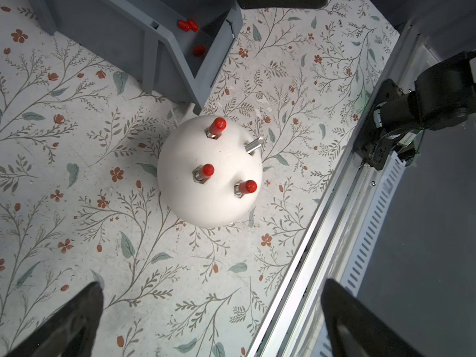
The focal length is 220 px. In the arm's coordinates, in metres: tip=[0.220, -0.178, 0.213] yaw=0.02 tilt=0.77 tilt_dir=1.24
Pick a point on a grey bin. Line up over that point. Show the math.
Grey bin: at (116, 12)
Where the gripper would land: (160, 249)
Error right in the picture ~ -0.062 m
Error up in the picture ~ 0.209 m
Picture right, in the arm's axes = (cos(yaw), sin(yaw)) = (cos(0.02), sin(0.02)) = (1.000, 0.020)
Picture up, in the arm's axes = (-sin(yaw), cos(yaw)) = (-0.020, 1.000)
Move = error right * picture right + error up * picture up = -0.062 * (1.000, 0.020) + 0.209 * (-0.020, 1.000) = (-0.066, 0.208) m
Goal = tip + move = (0.220, -0.178) + (-0.066, 0.208) = (0.154, 0.030) m
Length of the move = sqrt((-0.066)**2 + 0.208**2) = 0.218 m
Lined up to begin with (within 0.02 m)? 0.218 >= 0.02, so no
